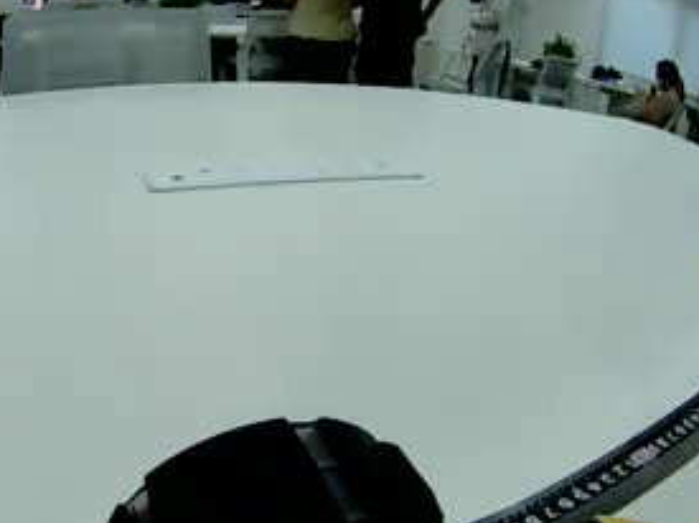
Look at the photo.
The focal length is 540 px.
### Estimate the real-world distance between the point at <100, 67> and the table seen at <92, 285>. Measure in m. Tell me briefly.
About 0.867m.

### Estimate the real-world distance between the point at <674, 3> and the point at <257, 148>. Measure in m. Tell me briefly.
About 6.964m.

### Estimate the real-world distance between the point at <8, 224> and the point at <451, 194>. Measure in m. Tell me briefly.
About 0.421m.

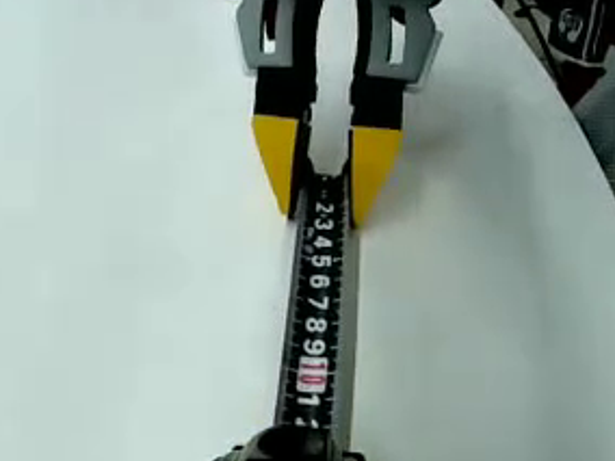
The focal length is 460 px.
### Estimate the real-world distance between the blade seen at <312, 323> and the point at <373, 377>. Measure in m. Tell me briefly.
About 0.033m.

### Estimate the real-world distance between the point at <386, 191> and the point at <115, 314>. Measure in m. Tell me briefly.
About 0.147m.

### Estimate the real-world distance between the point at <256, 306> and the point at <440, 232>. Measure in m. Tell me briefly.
About 0.096m.

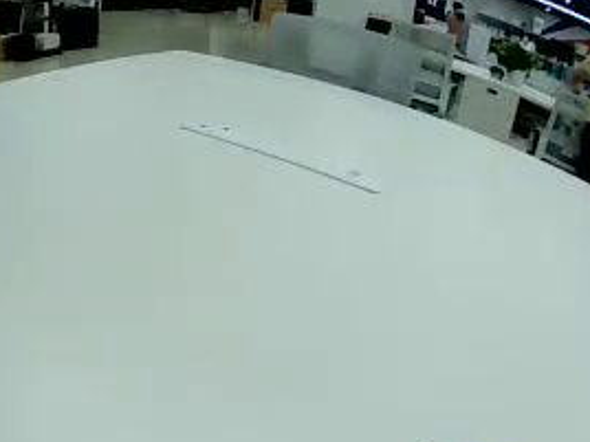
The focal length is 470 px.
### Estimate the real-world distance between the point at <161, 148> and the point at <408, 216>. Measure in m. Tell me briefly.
About 0.322m.

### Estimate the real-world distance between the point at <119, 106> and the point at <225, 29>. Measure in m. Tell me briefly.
About 5.497m.

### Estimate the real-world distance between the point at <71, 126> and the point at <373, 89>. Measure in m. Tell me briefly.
About 0.837m.

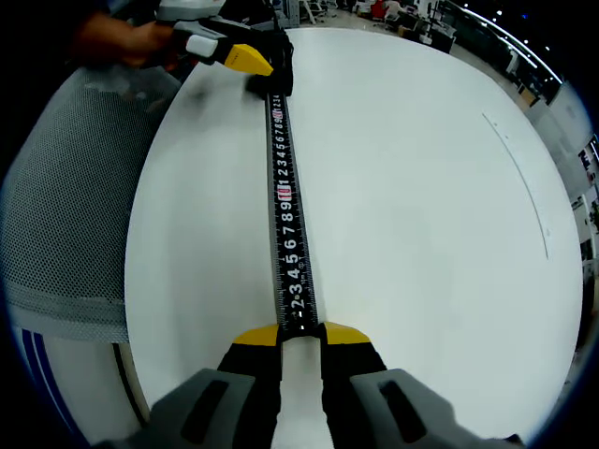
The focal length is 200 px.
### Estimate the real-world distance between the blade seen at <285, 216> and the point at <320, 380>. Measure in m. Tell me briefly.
About 0.125m.

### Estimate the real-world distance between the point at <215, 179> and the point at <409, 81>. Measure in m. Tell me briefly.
About 0.342m.

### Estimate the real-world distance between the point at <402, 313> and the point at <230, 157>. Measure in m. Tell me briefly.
About 0.205m.

